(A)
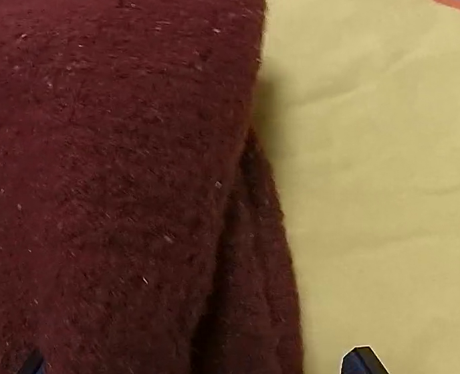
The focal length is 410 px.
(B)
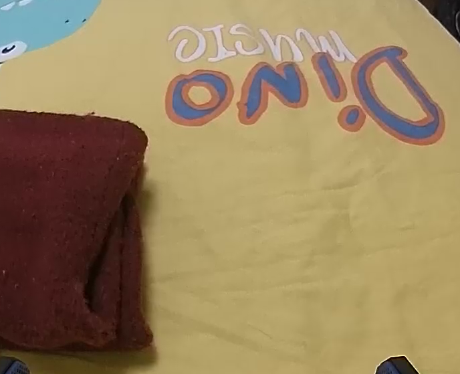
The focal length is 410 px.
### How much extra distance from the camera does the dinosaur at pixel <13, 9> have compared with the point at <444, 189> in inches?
About 13.4 inches.

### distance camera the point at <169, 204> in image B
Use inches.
The camera is 15.2 inches from the point at <169, 204> in image B.

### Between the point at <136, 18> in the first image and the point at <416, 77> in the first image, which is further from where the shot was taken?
It would be the point at <416, 77> in the first image.

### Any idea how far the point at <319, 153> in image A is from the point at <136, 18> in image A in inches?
4.1 inches or so.

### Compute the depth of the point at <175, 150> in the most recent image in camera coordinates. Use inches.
Roughly 16.9 inches.

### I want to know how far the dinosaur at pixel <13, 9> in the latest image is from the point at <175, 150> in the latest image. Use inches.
About 24.4 inches apart.

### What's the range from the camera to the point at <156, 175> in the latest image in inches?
16.1 inches, roughly.

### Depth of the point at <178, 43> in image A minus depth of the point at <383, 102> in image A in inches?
Looks like -3.1 inches.

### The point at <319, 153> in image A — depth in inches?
Roughly 7.3 inches.

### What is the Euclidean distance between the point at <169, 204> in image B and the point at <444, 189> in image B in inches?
They're about 11.4 inches apart.

